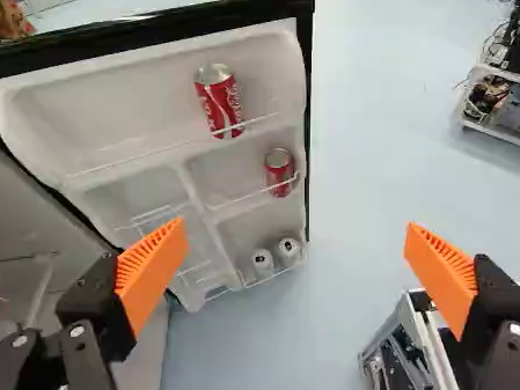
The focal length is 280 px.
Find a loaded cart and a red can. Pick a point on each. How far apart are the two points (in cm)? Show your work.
Loaded cart: pixel (503, 369), depth ≈ 9.0 cm
Red can: pixel (217, 89), depth ≈ 39.4 cm
Difference in the image plane ≈ 25.9 cm
Depth difference = 39.4 - 9.0 = 30.4 cm
Distance = sqrt(difference in the image plane^2 + depth difference^2) = sqrt(25.9^2 + 30.4^2) = 39.9 cm
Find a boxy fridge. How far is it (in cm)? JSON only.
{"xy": [92, 104], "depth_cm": 37.2}
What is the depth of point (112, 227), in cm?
46.5
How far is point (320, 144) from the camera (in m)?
1.314
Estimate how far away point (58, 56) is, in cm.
32.1
